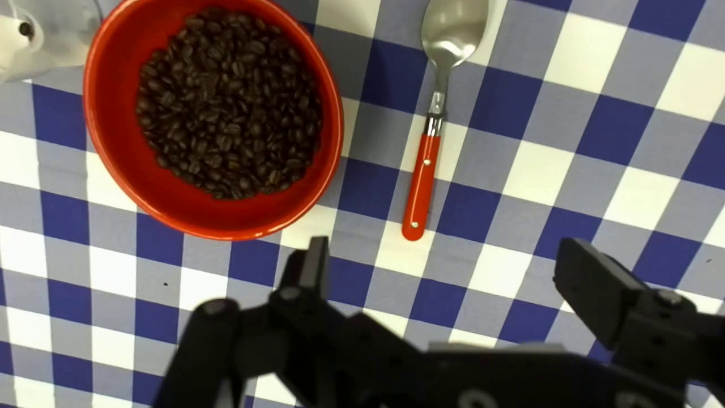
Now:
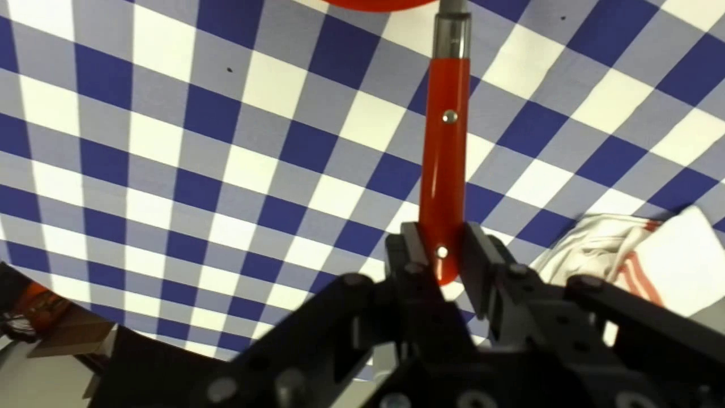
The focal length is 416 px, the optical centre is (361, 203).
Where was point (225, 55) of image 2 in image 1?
[161, 273]
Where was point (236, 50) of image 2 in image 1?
[168, 269]
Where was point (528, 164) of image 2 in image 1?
[446, 333]
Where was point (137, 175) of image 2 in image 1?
[101, 380]
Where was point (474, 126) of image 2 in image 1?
[383, 305]
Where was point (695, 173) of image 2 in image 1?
hidden
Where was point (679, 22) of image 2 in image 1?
[524, 203]
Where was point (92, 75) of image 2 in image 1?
[61, 301]
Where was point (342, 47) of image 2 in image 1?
[251, 256]
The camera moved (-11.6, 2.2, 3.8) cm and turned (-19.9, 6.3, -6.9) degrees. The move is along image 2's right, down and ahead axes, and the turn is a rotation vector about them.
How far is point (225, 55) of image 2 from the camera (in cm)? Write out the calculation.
In image 1: (161, 273)
Lens distortion: small
Corrected for the turn = (161, 273) rotated by (19.9, -6.3, 6.9) degrees = (99, 97)
Shift in x = 99 - 225 = -126 px
Pixels from centre = 99 - 361 = -262 px
Depth = (focal length * move right - pixels from centre * move ahead) / shift = (416 * (-11.6) - (-262) * 3.8) / (-126) = (-4825.6 - (-995.6)) / (-126) = -3830 / (-126) = 30.4 cm
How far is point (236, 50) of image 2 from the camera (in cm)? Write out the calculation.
In image 1: (168, 269)
Lens distortion: small
Corrected for the turn = (168, 269) rotated by (19.9, -6.3, 6.9) degrees = (107, 94)
Shift in x = 107 - 236 = -129 px
Pixels from centre = 107 - 361 = -254 px
Depth = (focal length * move right - pixels from centre * move ahead) / shift = (416 * (-11.6) - (-254) * 3.8) / (-129) = (-4825.6 - (-965.2)) / (-129) = -3860.4 / (-129) = 29.9 cm
